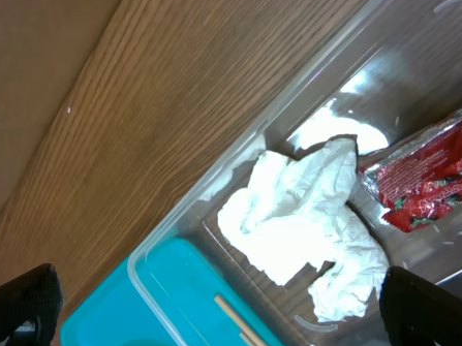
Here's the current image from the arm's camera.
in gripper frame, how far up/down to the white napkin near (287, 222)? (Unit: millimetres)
Down by 80 mm

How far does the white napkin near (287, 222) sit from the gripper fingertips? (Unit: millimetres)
174 mm

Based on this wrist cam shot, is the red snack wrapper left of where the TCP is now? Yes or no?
No

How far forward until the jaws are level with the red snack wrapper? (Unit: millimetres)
120 mm

